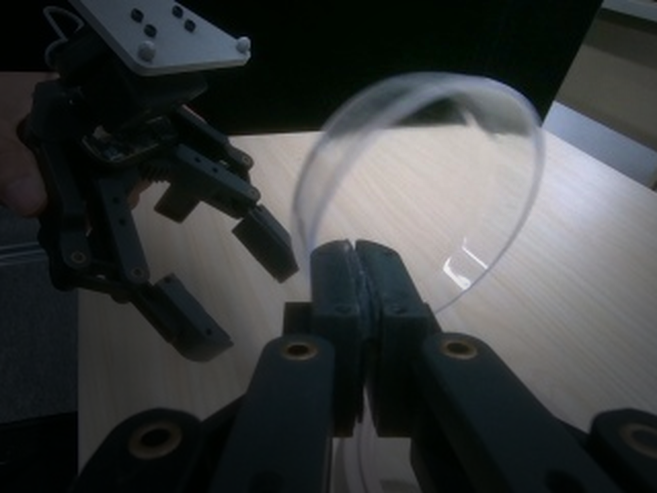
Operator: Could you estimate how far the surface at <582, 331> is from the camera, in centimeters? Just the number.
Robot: 32.2
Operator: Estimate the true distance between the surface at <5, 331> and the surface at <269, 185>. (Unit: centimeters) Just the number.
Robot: 115.6
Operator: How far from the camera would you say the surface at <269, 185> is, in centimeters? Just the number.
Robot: 42.7
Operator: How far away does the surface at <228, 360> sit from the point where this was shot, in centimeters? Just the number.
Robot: 26.0
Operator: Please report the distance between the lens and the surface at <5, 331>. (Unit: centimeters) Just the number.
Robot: 117.7
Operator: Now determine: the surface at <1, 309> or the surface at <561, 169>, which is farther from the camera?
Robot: surface at <1, 309>
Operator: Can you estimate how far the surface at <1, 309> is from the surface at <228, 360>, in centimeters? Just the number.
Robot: 132.0
